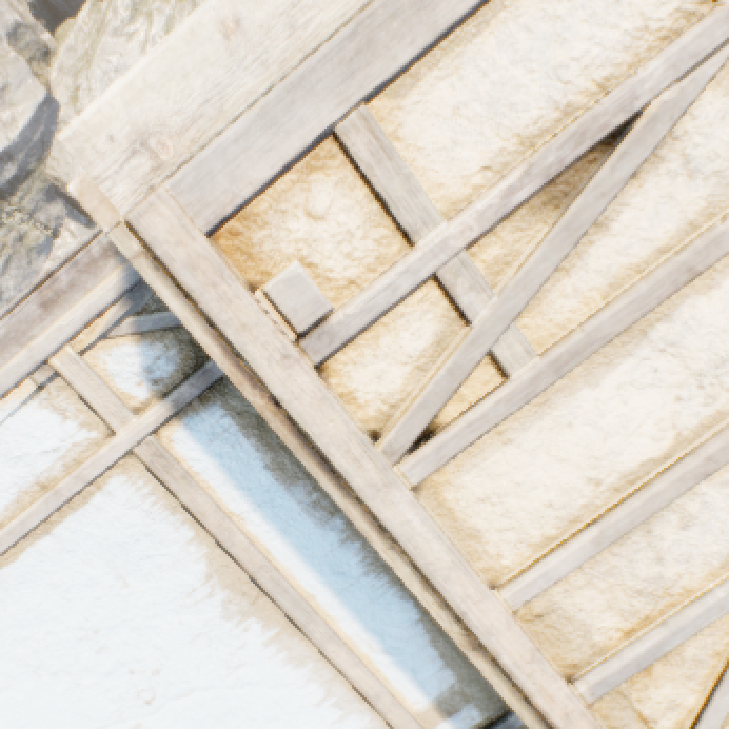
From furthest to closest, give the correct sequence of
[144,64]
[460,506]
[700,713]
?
[700,713] > [460,506] > [144,64]

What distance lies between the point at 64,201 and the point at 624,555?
3315 cm

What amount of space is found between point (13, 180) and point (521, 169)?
31683 millimetres

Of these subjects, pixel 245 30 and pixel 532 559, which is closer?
pixel 245 30

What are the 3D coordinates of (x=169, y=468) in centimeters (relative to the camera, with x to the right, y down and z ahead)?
(-72, 38, 236)

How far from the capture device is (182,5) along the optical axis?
31.3m

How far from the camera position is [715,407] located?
206 centimetres

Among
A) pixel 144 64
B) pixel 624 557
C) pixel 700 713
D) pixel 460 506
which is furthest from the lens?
pixel 700 713

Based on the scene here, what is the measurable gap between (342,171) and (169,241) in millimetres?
462

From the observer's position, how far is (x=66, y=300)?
220 centimetres

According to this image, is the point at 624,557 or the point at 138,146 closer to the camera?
the point at 138,146

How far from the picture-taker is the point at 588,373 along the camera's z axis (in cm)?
197

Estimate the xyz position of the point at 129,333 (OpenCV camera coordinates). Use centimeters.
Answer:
(-82, -10, 227)

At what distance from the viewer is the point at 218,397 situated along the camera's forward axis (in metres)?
2.38

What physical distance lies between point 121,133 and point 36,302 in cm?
83

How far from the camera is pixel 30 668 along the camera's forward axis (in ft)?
8.07

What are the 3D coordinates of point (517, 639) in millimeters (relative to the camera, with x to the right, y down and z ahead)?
(452, 839, 2058)

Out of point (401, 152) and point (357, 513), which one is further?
point (357, 513)

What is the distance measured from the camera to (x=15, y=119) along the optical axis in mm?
27916

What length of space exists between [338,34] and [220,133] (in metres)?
0.35

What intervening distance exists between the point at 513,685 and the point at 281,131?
68.7 inches

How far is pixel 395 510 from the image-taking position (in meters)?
1.89

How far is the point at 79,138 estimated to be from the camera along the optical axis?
5.32 feet
